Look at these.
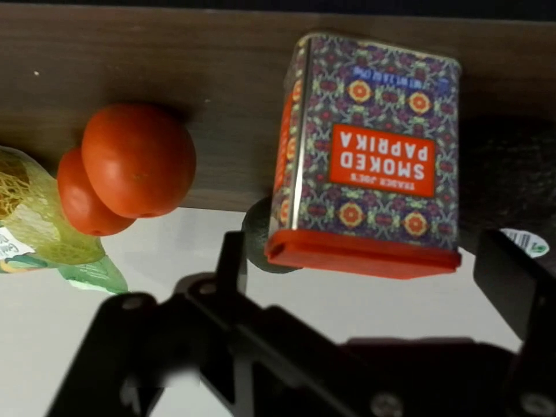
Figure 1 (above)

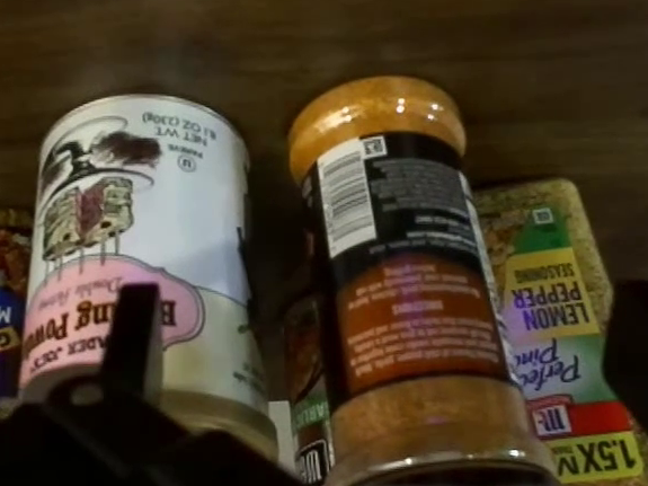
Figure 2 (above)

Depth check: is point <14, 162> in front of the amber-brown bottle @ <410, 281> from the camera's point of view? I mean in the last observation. no
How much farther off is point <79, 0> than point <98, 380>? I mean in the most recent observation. 9 centimetres
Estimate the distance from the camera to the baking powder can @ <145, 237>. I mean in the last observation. 21 centimetres
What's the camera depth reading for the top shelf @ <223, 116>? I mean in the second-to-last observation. 23 centimetres
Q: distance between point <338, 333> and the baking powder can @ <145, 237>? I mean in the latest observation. 6 centimetres
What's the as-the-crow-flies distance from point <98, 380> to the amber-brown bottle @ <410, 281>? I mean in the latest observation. 11 centimetres
